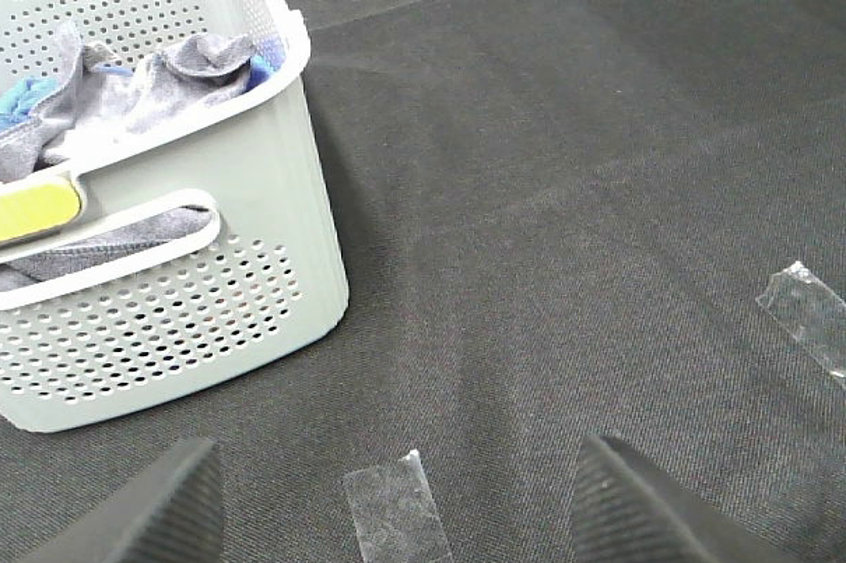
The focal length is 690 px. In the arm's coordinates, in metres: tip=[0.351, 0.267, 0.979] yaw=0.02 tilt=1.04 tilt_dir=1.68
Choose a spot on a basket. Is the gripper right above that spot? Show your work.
Basket: pixel (113, 338)
Where the gripper would land: below the image
Error right in the image: about -0.176 m
Error up in the image: about 0.171 m
Image right, in the arm's axes = (cos(yaw), sin(yaw)) = (cos(0.02), sin(0.02)) = (1.000, 0.020)
Image up, in the arm's axes = (-sin(yaw), cos(yaw)) = (-0.020, 1.000)
Move = error right * image right + error up * image up = -0.176 * (1.000, 0.020) + 0.171 * (-0.020, 1.000) = (-0.179, 0.167) m
Goal = tip + move = (0.351, 0.267) + (-0.179, 0.167) = (0.172, 0.434) m
Length of the move = sqrt((-0.179)^2 + 0.167^2) = 0.245 m
Lined up (within 0.02 m)? 0.245 >= 0.02, so no
